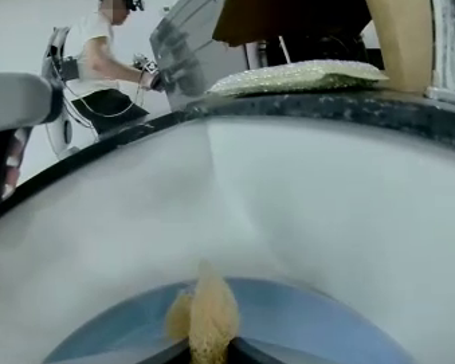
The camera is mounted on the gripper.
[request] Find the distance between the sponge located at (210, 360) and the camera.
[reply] Maybe 7.2 cm.
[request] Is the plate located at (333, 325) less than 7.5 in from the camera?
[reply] yes
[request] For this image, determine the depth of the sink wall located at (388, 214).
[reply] Looks like 9.3 cm.
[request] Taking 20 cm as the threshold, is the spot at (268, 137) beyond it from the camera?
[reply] no
